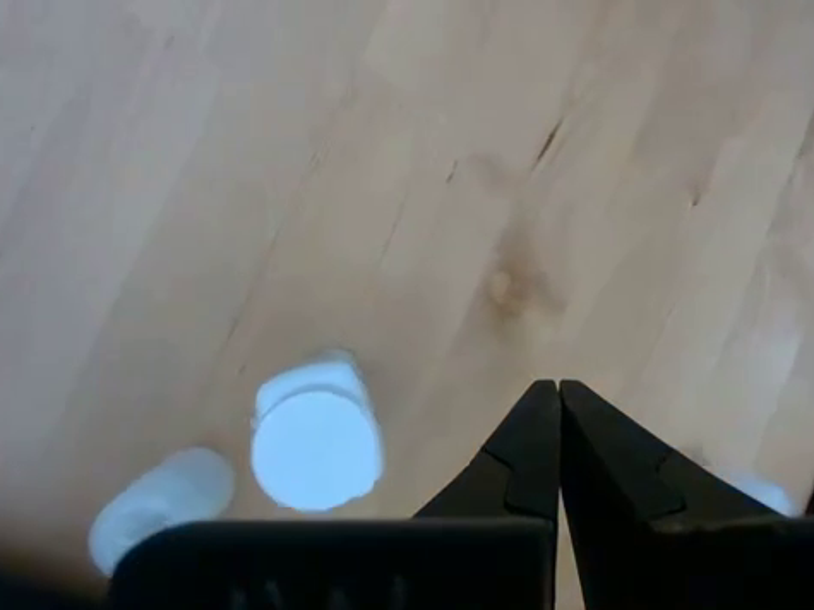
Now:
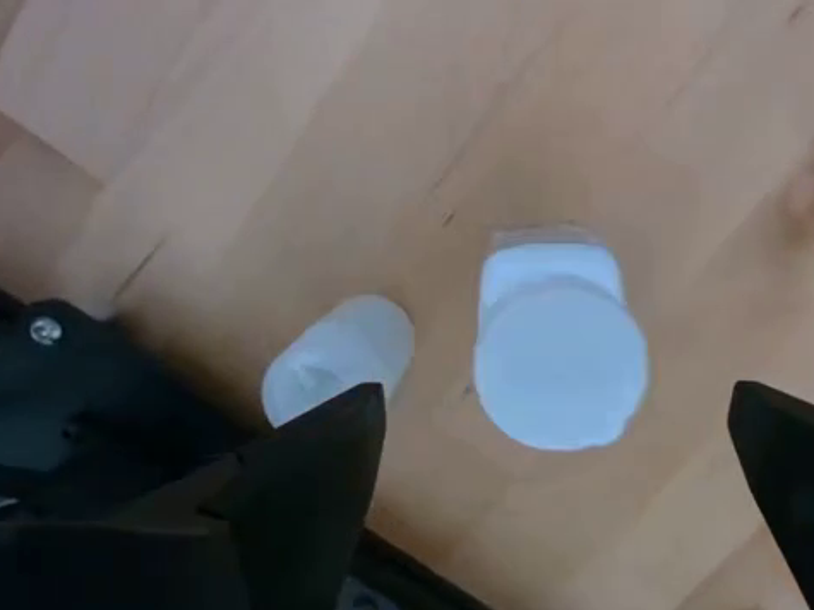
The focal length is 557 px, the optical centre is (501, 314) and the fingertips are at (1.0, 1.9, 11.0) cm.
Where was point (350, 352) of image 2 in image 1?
[169, 492]
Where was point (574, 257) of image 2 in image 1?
[316, 372]
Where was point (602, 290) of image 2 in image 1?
[337, 390]
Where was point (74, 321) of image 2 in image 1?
out of view
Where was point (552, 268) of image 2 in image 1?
[303, 383]
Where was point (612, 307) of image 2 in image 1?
[343, 401]
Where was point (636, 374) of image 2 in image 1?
[373, 446]
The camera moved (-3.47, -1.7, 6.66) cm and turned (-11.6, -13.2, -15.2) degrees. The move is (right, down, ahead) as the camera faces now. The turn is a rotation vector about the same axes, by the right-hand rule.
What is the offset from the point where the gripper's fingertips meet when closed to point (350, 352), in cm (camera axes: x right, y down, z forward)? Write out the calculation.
Match in image 1: (169, 492)
Lens distortion: small
Without the rotation = (169, 492) rotated by (11.6, 13.2, 15.2) degrees = (314, 298)
Shift in y = 298 − 352 = -54 px
Pixels from centre = 298 − 314 = -16 px
Depth = (focal length × move down − pixels from centre × move ahead) / shift = (557 × (-1.7) − (-16) × 6.66) / (-54) = (-946.9 − (-106.56)) / (-54) = -840.34 / (-54) = 15.6 cm
Right of the camera = (x − centre x) × depth / focal length = (350 − 501) × 15.6 / 557 = -4.2 cm
Down from the camera = (y − centre y) × depth / focal length = (352 − 314) × 15.6 / 557 = 1.1 cm
From the fingertips = (right, down, depth) − fingertips = (-4.2, 1.1, 15.6) − (1.0, 1.9, 11.0) = (-5.2, -0.8, 4.6) cm
Would the fingertips close on that exact spot? no
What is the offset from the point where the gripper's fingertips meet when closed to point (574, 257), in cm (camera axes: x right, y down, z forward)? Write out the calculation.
Match in image 1: (316, 372)
Lens distortion: small
Without the rotation = (316, 372) rotated by (11.6, 13.2, 15.2) degrees = (455, 228)
Shift in x = 455 − 574 = -119 px
Pixels from centre = 455 − 501 = -46 px
Depth = (focal length × move right − pixels from centre × move ahead) / shift = (557 × (-3.47) − (-46) × 6.66) / (-119) = (-1932.79 − (-306.36)) / (-119) = -1626.43 / (-119) = 13.7 cm
Right of the camera = (x − centre x) × depth / focal length = (574 − 501) × 13.7 / 557 = 1.8 cm
Down from the camera = (y − centre y) × depth / focal length = (257 − 314) × 13.7 / 557 = -1.4 cm
From the fingertips = (right, down, depth) − fingertips = (1.8, -1.4, 13.7) − (1.0, 1.9, 11.0) = (0.8, -3.3, 2.7) cm
Would the fingertips close on that exact spot? no
